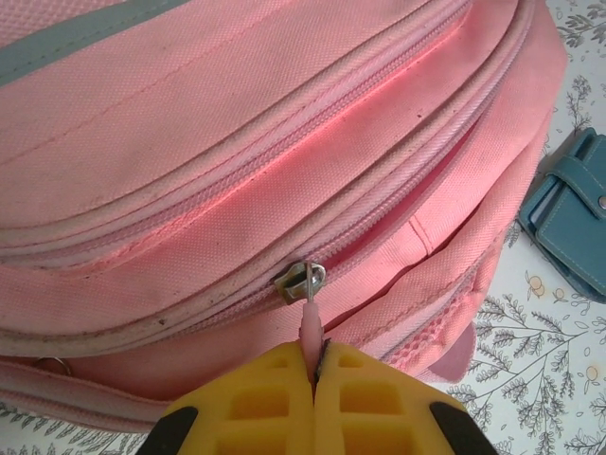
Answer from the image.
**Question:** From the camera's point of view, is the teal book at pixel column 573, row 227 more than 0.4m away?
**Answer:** No

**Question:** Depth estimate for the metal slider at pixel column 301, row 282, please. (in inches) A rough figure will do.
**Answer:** Roughly 4in from the viewpoint.

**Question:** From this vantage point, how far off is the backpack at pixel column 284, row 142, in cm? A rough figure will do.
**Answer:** 10cm or so.

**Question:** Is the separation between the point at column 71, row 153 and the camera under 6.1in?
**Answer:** Yes

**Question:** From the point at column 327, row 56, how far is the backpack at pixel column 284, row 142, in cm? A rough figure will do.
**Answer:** roughly 3cm

